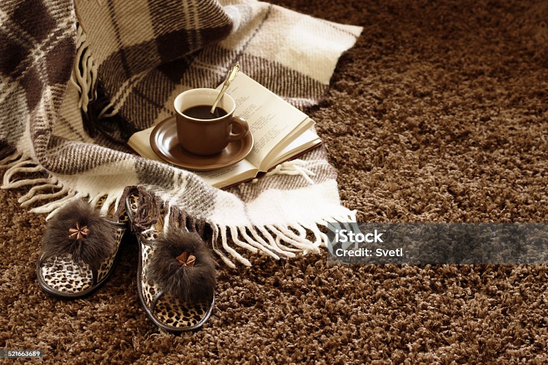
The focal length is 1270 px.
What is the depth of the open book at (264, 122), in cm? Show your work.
Opposite edges: (128, 144), (320, 139)
Physical size across the view ≈ 26.3 cm
Apparent size = √((320 − 128)² + (144 − 139)²) = 192 px
Distance = focal length × physical size / apparent size = 1270 × 26.3 / 192 = 174.0 cm
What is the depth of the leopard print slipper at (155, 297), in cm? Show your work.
Opposite edges: (125, 198), (201, 325)
Physical size across the view ≈ 17.7 cm
Apparent size = √((201 − 125)² + (325 − 198)²) = 148 px
Distance = focal length × physical size / apparent size = 1270 × 17.7 / 148 = 151.9 cm
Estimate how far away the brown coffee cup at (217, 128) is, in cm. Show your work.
Opposite edges: (176, 124), (248, 124)
Physical size across the view ≈ 9.5 cm
Apparent size = 248 − 176 = 72 px
Distance = focal length × physical size / apparent size = 1270 × 9.5 / 72 = 167.6 cm
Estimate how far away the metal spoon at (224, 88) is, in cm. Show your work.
Opposite edges: (238, 63), (210, 114)
Physical size across the view ≈ 7.7 cm
Apparent size = √((238 − 210)² + (114 − 63)²) = 58 px
Distance = focal length × physical size / apparent size = 1270 × 7.7 / 58 = 168.6 cm
